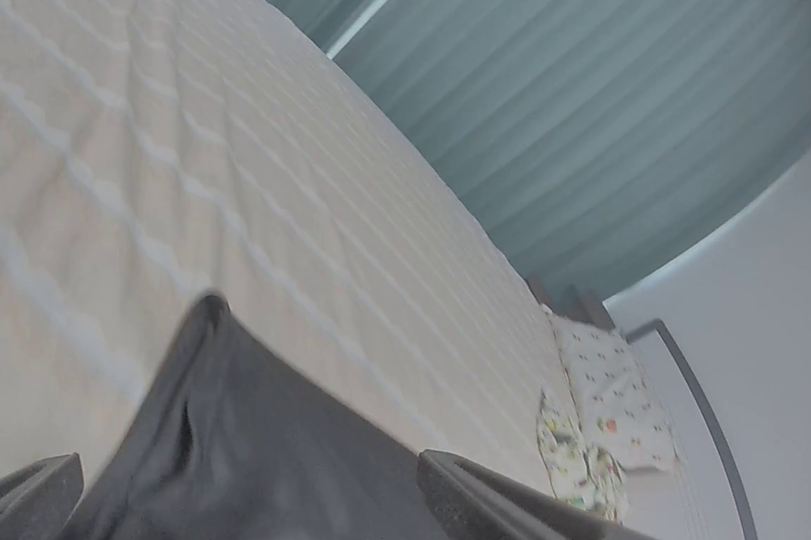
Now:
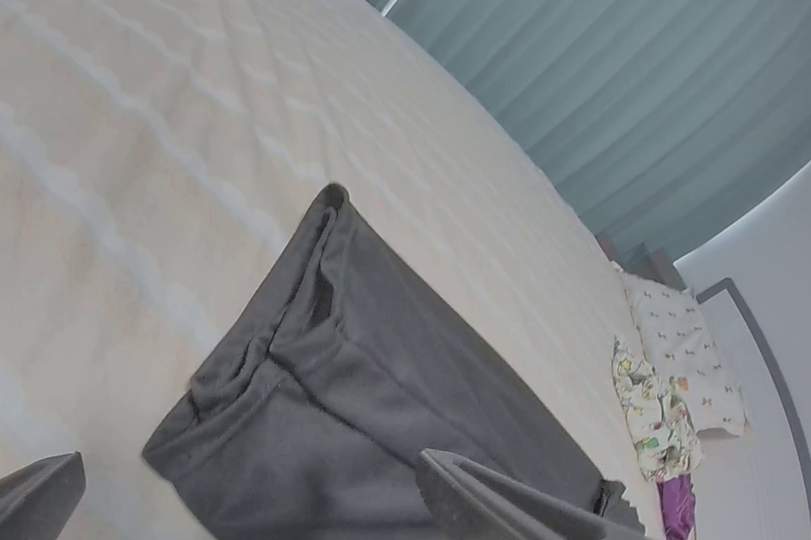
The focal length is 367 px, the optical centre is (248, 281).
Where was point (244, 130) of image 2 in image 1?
[119, 235]
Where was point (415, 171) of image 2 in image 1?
[333, 254]
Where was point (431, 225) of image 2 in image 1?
[343, 324]
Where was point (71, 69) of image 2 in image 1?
out of view
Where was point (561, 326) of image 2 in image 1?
[485, 404]
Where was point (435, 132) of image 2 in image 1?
[365, 197]
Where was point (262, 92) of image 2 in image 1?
[156, 175]
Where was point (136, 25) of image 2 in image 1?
[18, 90]
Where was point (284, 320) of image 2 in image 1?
[129, 505]
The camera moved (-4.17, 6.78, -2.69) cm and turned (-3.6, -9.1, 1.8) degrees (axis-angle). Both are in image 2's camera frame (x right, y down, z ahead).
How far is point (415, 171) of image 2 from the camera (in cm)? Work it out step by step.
Same point in image 1: (333, 254)
Lens distortion: too large to triangulate
Estimated depth ≈ 37.3 cm
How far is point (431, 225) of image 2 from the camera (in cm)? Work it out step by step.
Same point in image 1: (343, 324)
Lens distortion: too large to triangulate
Estimated depth ≈ 32.7 cm
